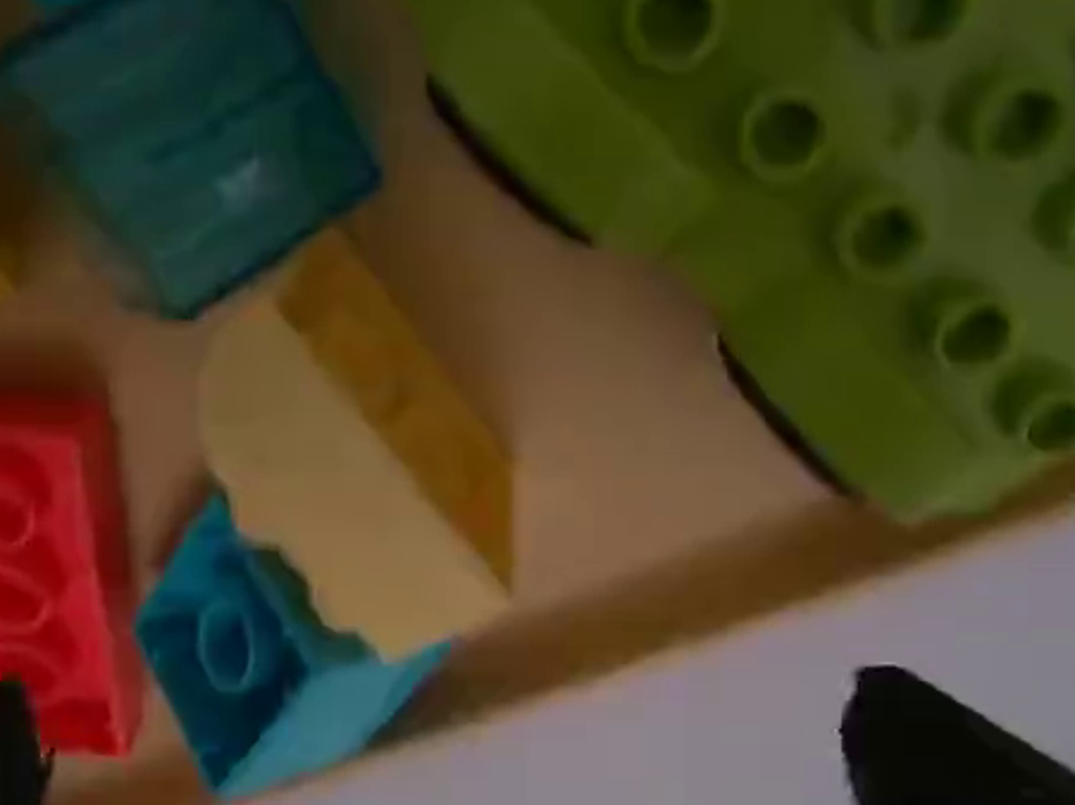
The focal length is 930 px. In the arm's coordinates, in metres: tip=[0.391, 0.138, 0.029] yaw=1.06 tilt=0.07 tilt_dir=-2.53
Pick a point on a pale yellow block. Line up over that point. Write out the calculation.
Pale yellow block: at (356, 465)
Going straight down, the gripper lands at: (456, 604)
Error right in the picture ≈ -0.011 m
Error up in the picture ≈ 0.019 m
Picture right, in the arm's axes = (cos(yaw), sin(yaw)) = (cos(1.06), sin(1.06)) = (0.489, 0.872)
Picture up, in the arm's axes = (-sin(yaw), cos(yaw)) = (-0.872, 0.489)
Move = error right × picture right + error up × picture up = -0.011 × (0.489, 0.872) + 0.019 × (-0.872, 0.489) = (-0.022, 0.000) m
New position = tip + move = (0.391, 0.138) + (-0.022, 0.000) = (0.369, 0.138) m
Distance to move = √((-0.022)² + 0.000²) = 0.022 m
Lined up before the move (within 0.02 m)? 0.022 ≥ 0.02, so no
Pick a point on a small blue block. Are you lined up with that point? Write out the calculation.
Small blue block: at (275, 696)
Going straight down, the gripper lands at: (456, 604)
Error right in the picture ≈ -0.027 m
Error up in the picture ≈ -0.025 m
Picture right, in the arm's axes = (cos(yaw), sin(yaw)) = (cos(1.06), sin(1.06)) = (0.489, 0.872)
Picture up, in the arm's axes = (-sin(yaw), cos(yaw)) = (-0.872, 0.489)
Move = error right × picture right + error up × picture up = -0.027 × (0.489, 0.872) + (-0.025) × (-0.872, 0.489) = (0.009, -0.036) m
New position = tip + move = (0.391, 0.138) + (0.009, -0.036) = (0.400, 0.102) m
Distance to move = √(0.009² + (-0.036)²) = 0.037 m
Lined up (within 0.02 m)? 0.037 ≥ 0.02, so no
